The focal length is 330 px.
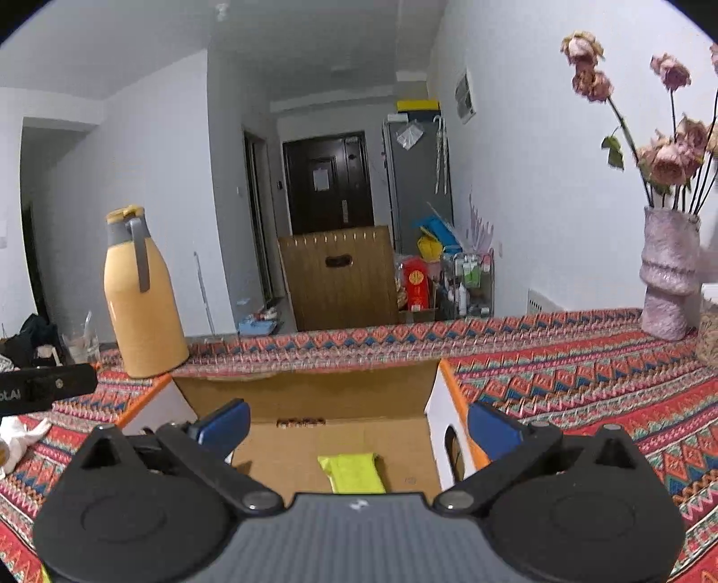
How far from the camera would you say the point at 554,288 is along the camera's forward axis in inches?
45.38

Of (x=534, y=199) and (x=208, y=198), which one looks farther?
(x=208, y=198)

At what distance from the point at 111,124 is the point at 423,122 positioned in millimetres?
3000

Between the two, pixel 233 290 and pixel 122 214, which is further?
pixel 233 290

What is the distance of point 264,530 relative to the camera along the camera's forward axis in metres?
0.047

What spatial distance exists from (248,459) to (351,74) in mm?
4229

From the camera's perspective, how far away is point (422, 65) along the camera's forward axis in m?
2.654

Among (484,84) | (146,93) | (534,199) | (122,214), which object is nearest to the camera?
(122,214)

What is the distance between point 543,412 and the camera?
32.8cm

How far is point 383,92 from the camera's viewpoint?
3647 millimetres

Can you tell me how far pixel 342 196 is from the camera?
4466 millimetres

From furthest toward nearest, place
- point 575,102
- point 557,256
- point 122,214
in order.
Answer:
point 557,256, point 575,102, point 122,214

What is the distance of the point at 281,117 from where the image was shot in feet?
13.118

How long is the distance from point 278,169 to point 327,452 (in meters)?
4.559

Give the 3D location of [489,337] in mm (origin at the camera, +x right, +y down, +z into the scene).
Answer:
(221, 24, 542)

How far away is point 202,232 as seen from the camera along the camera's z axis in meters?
2.500

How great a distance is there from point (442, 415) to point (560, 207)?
109.9 cm

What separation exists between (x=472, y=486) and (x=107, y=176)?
3623 millimetres

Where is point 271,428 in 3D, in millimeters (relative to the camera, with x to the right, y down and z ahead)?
(-102, 119, 362)

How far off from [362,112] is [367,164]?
782mm

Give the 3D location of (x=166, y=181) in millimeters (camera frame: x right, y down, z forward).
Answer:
(-1669, -1231, 2339)

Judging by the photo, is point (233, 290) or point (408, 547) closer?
point (408, 547)

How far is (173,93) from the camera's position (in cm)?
205.5
